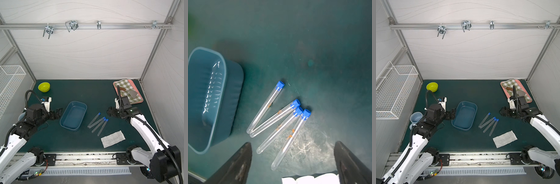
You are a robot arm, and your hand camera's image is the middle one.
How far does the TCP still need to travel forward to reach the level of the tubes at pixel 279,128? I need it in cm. 12 centimeters.
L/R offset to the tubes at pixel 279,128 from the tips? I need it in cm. Left: 3 centimeters.
